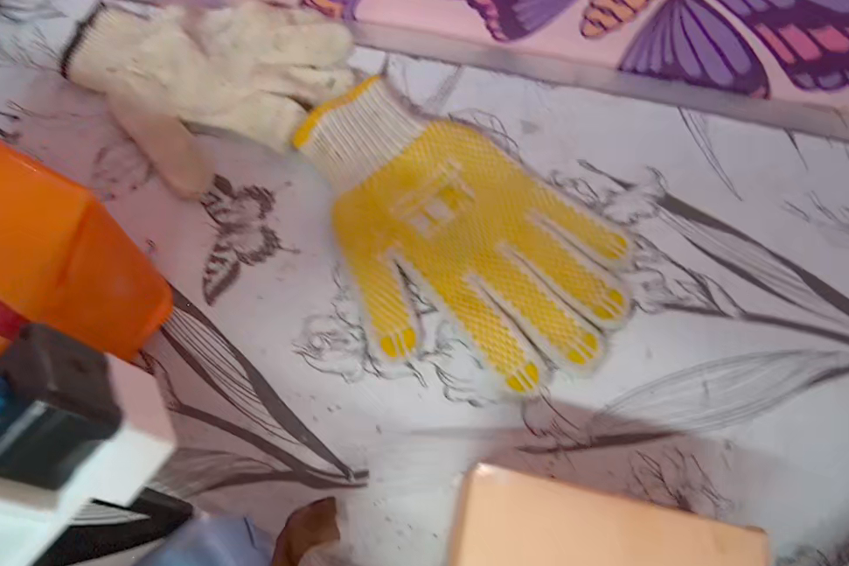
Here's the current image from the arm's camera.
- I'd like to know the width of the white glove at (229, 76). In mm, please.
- I'd put it at 90 mm.
